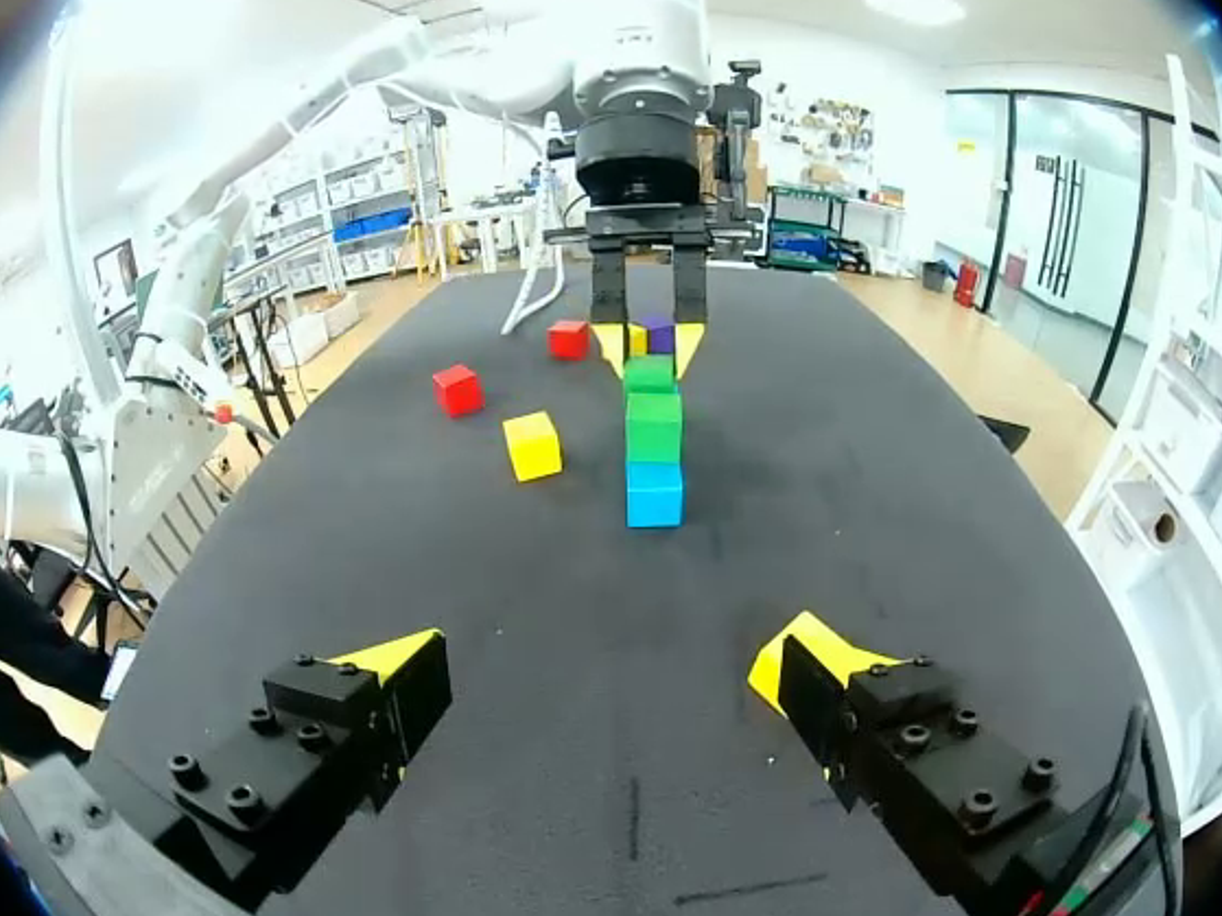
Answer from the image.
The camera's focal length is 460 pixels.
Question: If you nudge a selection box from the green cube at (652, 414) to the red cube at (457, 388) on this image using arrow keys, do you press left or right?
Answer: left

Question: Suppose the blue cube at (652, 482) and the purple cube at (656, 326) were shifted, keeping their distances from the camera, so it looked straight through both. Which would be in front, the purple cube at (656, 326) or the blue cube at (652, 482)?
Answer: the blue cube

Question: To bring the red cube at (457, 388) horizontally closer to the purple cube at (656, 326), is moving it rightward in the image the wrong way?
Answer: no

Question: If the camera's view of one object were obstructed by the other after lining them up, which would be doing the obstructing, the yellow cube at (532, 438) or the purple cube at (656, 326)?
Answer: the yellow cube

